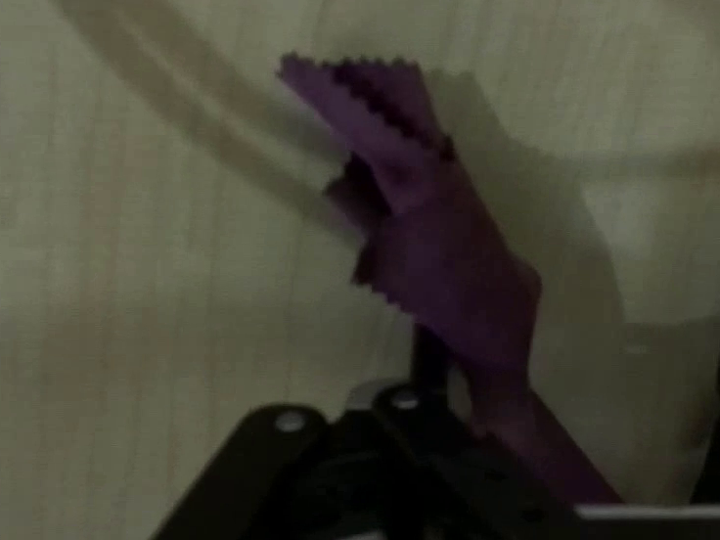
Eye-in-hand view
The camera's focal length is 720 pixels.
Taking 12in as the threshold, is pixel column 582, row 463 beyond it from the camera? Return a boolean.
False
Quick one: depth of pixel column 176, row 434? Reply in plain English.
Maybe 6.5in.
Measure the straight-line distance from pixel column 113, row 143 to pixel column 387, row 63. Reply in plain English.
Around 2.2in, point to point.
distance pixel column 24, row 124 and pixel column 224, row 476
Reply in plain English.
Just about 3.1in.
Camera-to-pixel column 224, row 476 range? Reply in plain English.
Estimated at 4.1in.
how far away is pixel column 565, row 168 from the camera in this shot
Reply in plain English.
About 6.4in.
